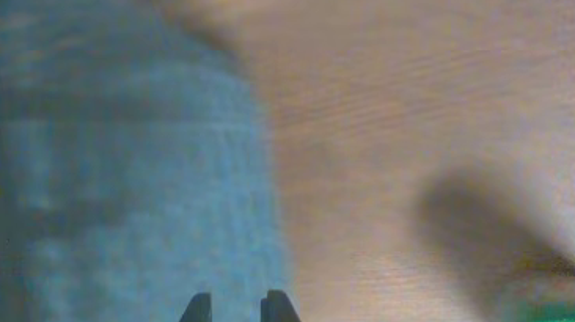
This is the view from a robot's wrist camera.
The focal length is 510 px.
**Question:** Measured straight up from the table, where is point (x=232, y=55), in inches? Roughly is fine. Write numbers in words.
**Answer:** zero inches

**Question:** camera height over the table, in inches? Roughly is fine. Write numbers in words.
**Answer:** thirteen inches

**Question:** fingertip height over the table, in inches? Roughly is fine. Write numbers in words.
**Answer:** ten inches

